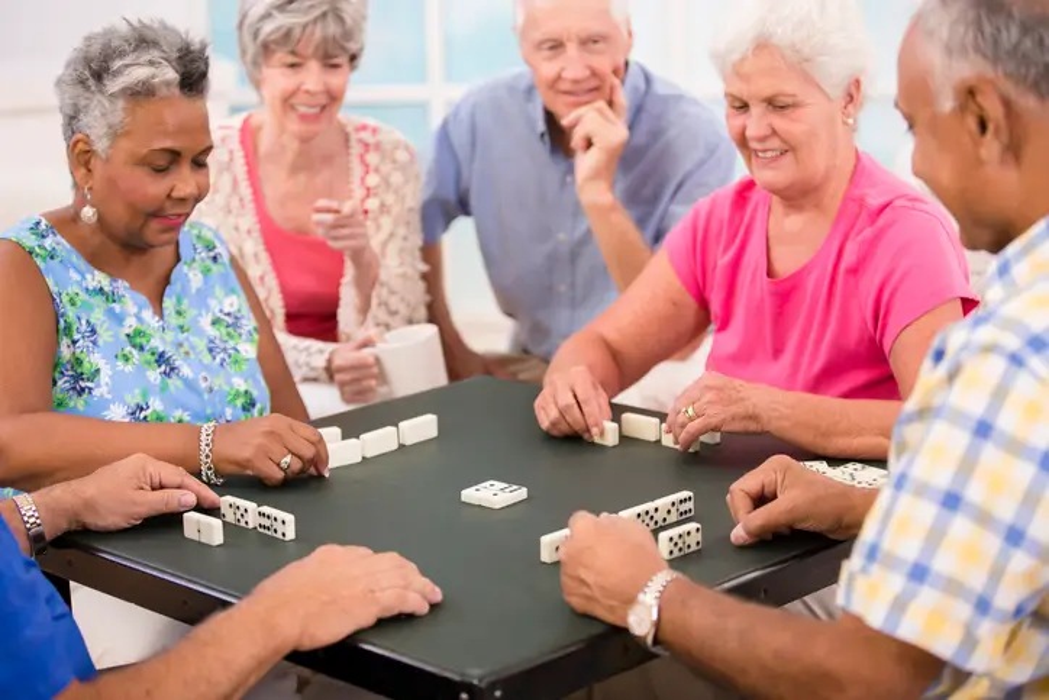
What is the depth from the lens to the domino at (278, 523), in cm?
195.1
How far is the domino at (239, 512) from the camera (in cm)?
199.5
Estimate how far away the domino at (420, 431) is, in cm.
240.2
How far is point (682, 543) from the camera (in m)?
1.851
